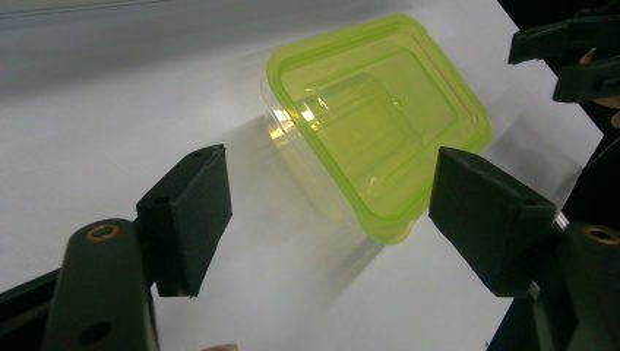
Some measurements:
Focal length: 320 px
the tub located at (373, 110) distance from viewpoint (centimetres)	25
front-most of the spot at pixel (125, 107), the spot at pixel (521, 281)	spot at pixel (521, 281)
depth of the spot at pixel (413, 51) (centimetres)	23
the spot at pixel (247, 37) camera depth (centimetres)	22
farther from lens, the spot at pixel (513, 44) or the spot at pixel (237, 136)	spot at pixel (513, 44)
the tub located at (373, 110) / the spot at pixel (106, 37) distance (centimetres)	18
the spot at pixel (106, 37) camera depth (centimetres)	17
